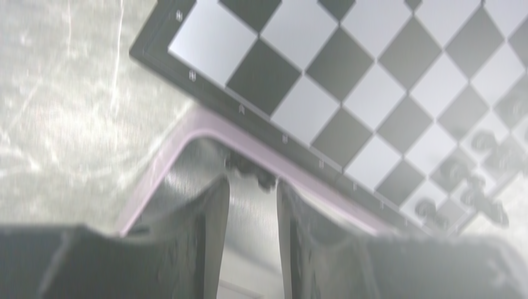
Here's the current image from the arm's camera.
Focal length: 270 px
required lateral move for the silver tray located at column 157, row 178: Left.
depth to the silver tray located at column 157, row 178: 12.3 centimeters.
